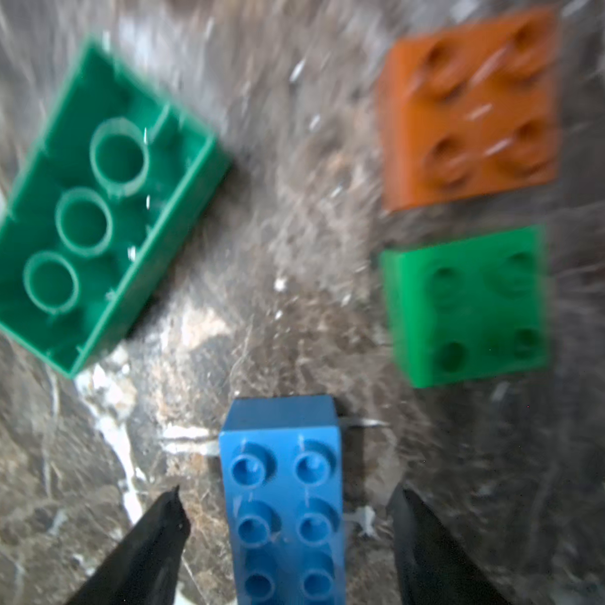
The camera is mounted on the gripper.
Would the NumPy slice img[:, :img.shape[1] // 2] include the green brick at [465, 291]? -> no
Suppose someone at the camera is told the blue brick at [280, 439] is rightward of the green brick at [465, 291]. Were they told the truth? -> no
